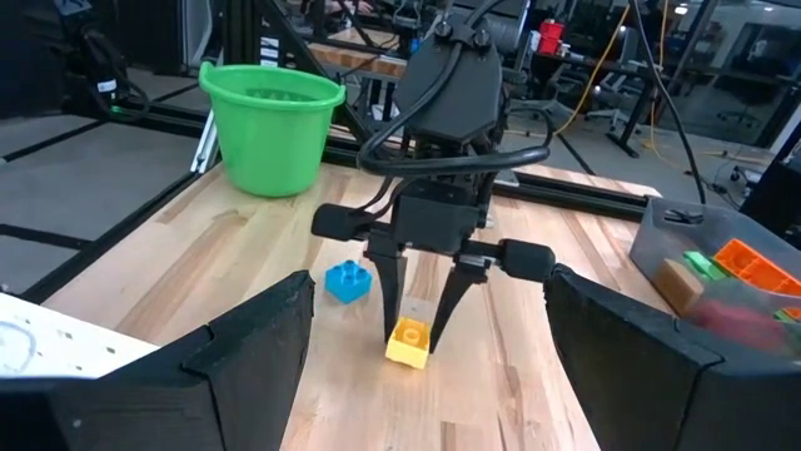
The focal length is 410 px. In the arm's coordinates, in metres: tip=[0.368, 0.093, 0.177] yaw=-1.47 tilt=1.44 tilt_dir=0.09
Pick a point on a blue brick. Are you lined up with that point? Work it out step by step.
Blue brick: at (348, 282)
Spot straight below the gripper: below the image
Error right in the image ~ -0.037 m
Error up in the image ~ 0.213 m
Image right, in the arm's axes = (cos(yaw), sin(yaw)) = (cos(-1.47), sin(-1.47)) = (0.101, -0.995)
Image up, in the arm's axes = (-sin(yaw), cos(yaw)) = (0.995, 0.101)
Move = error right * image right + error up * image up = -0.037 * (0.101, -0.995) + 0.213 * (0.995, 0.101) = (0.208, 0.058) m
Goal = tip + move = (0.368, 0.093) + (0.208, 0.058) = (0.576, 0.151) m
Distance to move = sqrt(0.208**2 + 0.058**2) = 0.216 m
Lined up (within 0.02 m)? 0.216 >= 0.02, so no
